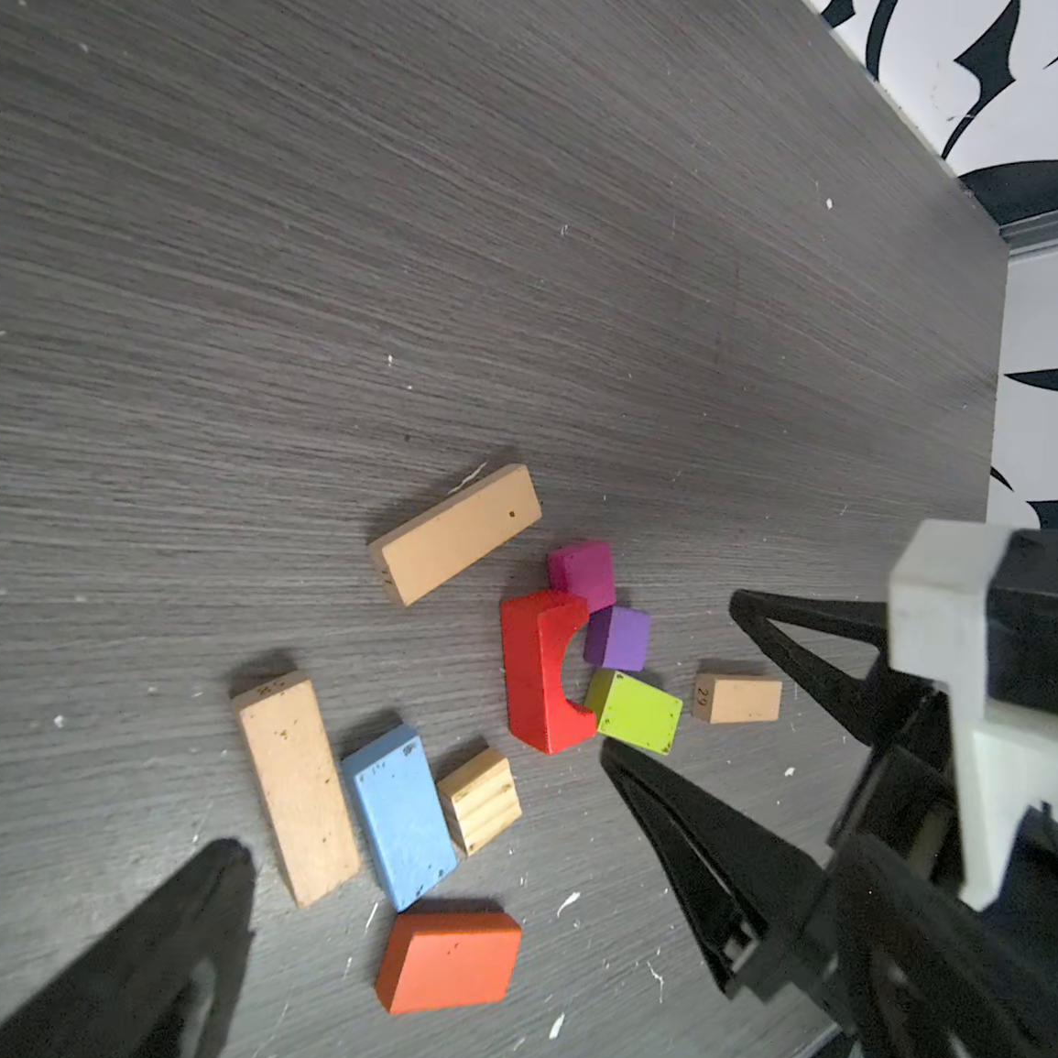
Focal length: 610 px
(1) In this wrist-camera shot, is the plain tan wooden plank at column 278, row 707 to the right or the left of the magenta cube at column 578, row 562?
A) left
B) right
Solution: A
(2) I need the plain tan wooden plank at column 278, row 707 at the rectangular orange wooden block at column 450, row 955. Do I move it left or right in the picture?
A) right
B) left
Solution: A
(3) Please state how far the plain tan wooden plank at column 278, row 707 has to travel left/right, up/down and forward/back, in directions relative to the camera, to get to the tan cube at column 480, row 803.
A) 65 mm to the right, then 54 mm up, then 53 mm forward
B) 65 mm to the left, then 54 mm up, then 53 mm forward
C) 65 mm to the right, then 54 mm down, then 53 mm forward
D) 65 mm to the left, then 54 mm down, then 53 mm forward
Solution: C
(4) Quick check: is the tan cube at column 480, row 803 too wide for fingers that open to 76 mm?
A) Yes
B) No
Solution: B
(5) To land on the magenta cube at column 578, row 562, should the rectangular orange wooden block at column 450, row 955 move up or down on screen?
A) down
B) up
Solution: B
